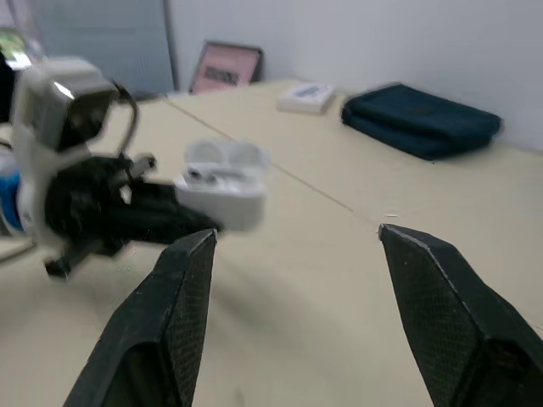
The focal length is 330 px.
**Question:** Does the point at x=22, y=97 appear deeper in the image than the point at x=330, y=89?
**Answer:** no

**Question:** Identify the one closer to the camera: the point at x=482, y=283 or the open case at x=222, y=190.
**Answer:** the point at x=482, y=283

**Question:** How far away from the viewer does the point at x=415, y=152 sit (cm)?
**Answer:** 52.7 cm

**Question:** Estimate the real-world distance between the point at x=177, y=218 and the open case at x=222, y=190. Report lengths in cm.
**Answer:** 3.3 cm

**Question:** What depth would a depth sensor at the camera report for the point at x=203, y=270 (cm)?
**Answer:** 8.5 cm

